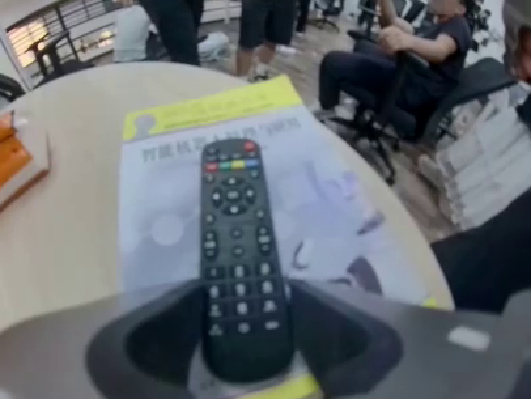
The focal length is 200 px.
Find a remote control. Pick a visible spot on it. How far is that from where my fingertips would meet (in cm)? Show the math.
Where the fingertips would meet: at (258, 273), depth ~ 11.0 cm
Remote control: at (239, 242), depth ~ 10.5 cm
Forward = object depth - fingertip depth = 10.5 - 11.0 = -0.5 cm
Right of the fingertips ~ -1.1 cm
Down from the fingertips ~ -2.1 cm
Distance = sqrt(forward**2 + right**2 + down**2) = sqrt((-0.5)**2 + (-1.1)**2 + (-2.1)**2) = 2.4 cm
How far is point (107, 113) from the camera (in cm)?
21.6
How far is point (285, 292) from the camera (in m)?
0.09
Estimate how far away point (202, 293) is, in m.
0.09
